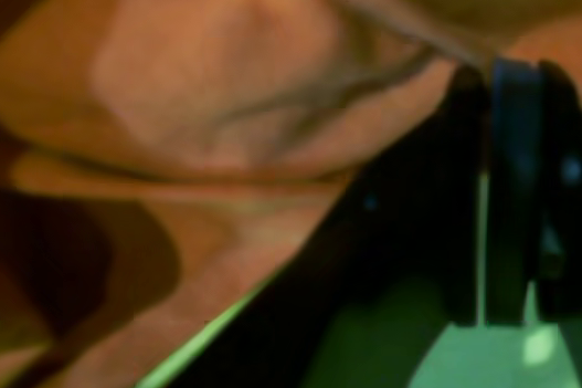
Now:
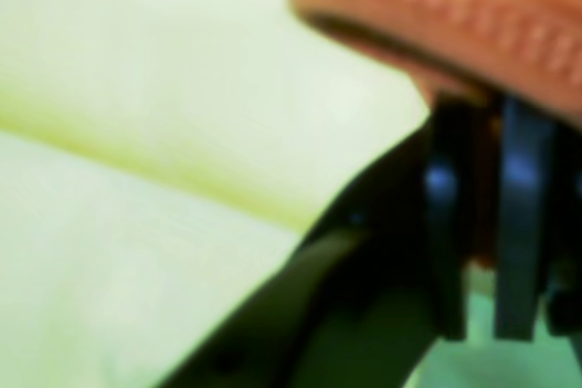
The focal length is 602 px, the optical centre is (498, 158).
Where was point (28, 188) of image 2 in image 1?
out of view
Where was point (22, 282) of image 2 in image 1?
out of view
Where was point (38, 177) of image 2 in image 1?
out of view
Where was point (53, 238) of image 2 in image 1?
out of view
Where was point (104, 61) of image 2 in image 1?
out of view
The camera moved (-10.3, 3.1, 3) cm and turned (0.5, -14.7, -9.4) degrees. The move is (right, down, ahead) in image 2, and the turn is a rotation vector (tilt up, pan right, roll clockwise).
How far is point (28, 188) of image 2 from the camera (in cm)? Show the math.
Same point in image 1: out of view, so can't triangulate
Estimated depth: about 13.2 cm
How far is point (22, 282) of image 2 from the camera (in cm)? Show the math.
Same point in image 1: out of view, so can't triangulate
Estimated depth: about 13.1 cm
